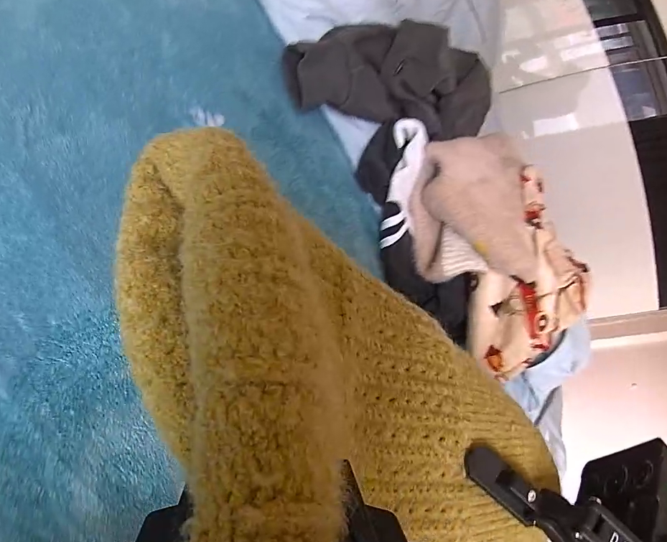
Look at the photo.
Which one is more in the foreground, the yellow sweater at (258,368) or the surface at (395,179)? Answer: yellow sweater at (258,368)
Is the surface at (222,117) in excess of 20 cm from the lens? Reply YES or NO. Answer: YES
